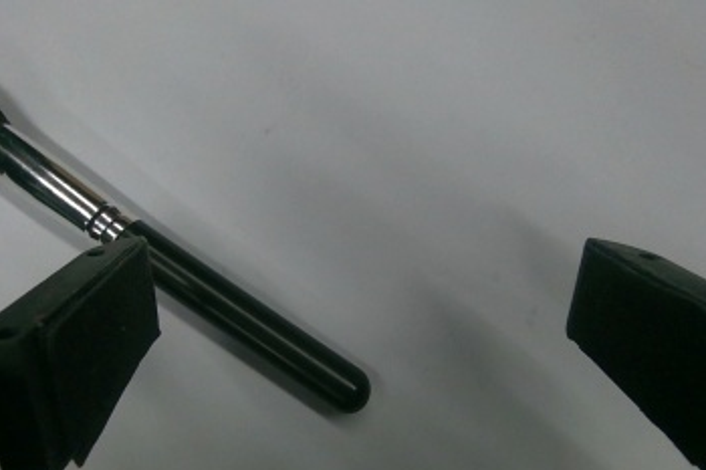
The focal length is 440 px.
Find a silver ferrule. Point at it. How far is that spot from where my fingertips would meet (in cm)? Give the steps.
Where the fingertips would meet: at (360, 267), depth ≈ 11.2 cm
Silver ferrule: at (13, 160), depth ≈ 11.2 cm
Forward = object depth − fingertip depth = 11.2 − 11.2 = 0.0 cm
Right of the fingertips ≈ -8.9 cm
Down from the fingertips ≈ -2.8 cm
Total distance = √(forward² + right² + down²) = √(0.0² + (-8.9)² + (-2.8)²) = 9.3 cm
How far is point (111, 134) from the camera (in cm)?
13.1
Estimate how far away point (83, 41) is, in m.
0.137
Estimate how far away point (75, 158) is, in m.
0.128
